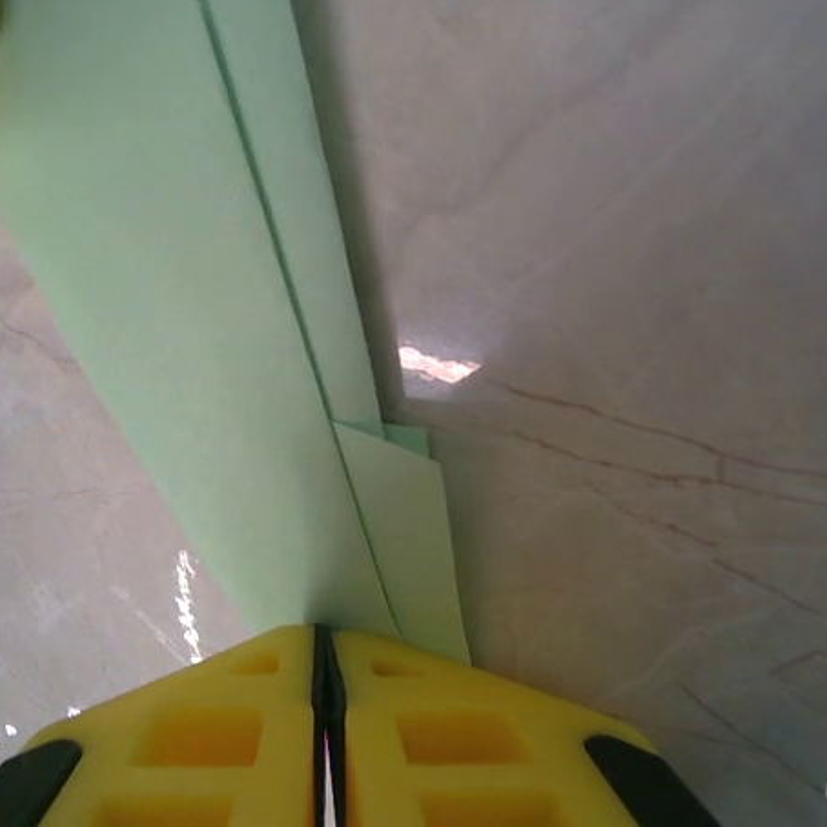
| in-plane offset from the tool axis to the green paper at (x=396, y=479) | 0.6 centimetres to the right, 3.2 centimetres up. |
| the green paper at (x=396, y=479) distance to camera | 7.3 centimetres. |
